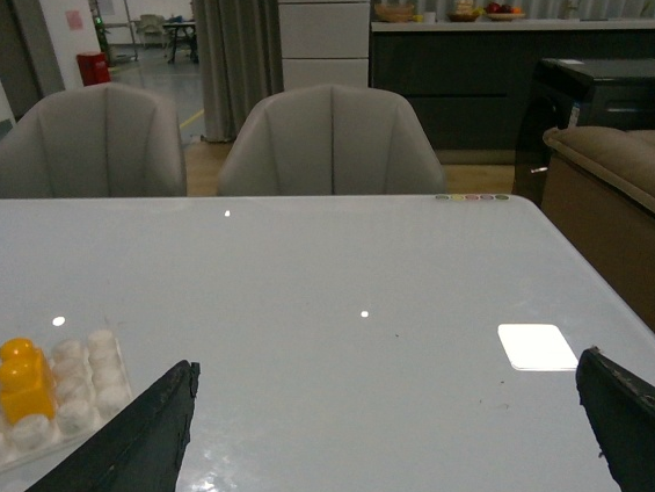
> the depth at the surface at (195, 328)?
about 54.1 cm
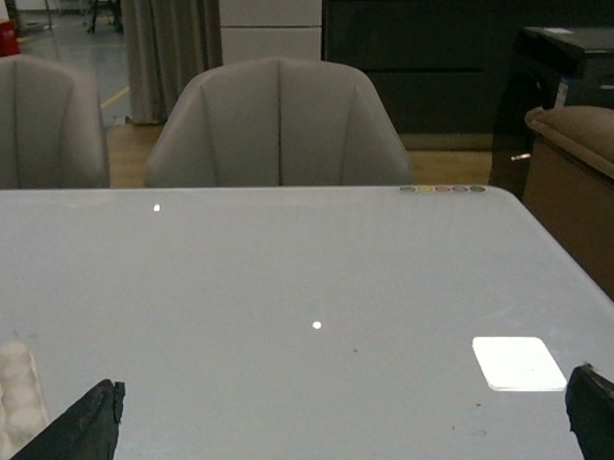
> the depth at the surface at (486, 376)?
about 49.7 cm
